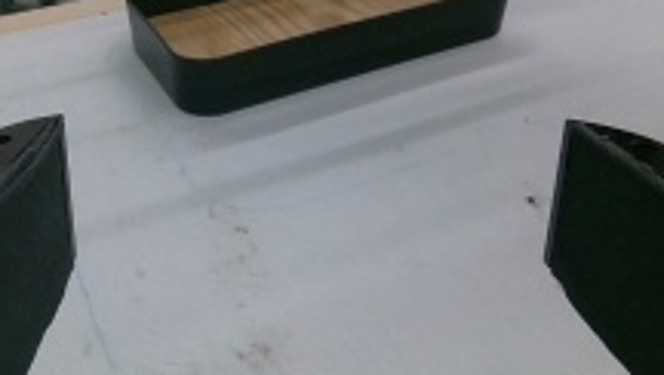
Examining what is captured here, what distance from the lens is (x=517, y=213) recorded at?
0.27 metres

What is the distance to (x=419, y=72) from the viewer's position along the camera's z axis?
35.6 centimetres

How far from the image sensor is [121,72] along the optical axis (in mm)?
344

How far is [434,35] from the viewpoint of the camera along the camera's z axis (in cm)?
36.4

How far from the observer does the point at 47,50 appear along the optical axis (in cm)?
35.7

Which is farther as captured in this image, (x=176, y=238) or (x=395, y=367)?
(x=176, y=238)

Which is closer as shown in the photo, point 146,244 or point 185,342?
point 185,342

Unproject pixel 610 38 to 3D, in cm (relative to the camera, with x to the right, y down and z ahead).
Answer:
(15.5, -8.5, 39.2)

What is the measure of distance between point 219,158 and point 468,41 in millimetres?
168

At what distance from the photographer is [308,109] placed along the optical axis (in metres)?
0.32

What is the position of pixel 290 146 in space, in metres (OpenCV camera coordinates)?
(-0.019, -0.019, 0.300)

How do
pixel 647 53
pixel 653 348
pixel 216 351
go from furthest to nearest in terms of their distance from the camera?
pixel 647 53 → pixel 216 351 → pixel 653 348

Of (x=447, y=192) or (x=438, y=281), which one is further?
(x=447, y=192)

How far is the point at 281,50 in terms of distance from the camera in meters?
0.31

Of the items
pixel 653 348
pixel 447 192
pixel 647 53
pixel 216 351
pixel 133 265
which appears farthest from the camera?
pixel 647 53

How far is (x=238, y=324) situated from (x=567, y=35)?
27.2 centimetres

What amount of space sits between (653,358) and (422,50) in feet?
0.96

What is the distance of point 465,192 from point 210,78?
0.12 m

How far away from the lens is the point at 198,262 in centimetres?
24.3

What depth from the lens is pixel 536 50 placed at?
14.89 inches

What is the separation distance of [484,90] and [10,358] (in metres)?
0.30

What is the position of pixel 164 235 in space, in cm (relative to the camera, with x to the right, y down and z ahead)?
(-6.5, 1.8, 25.3)

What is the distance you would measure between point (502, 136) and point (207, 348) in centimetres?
17.0
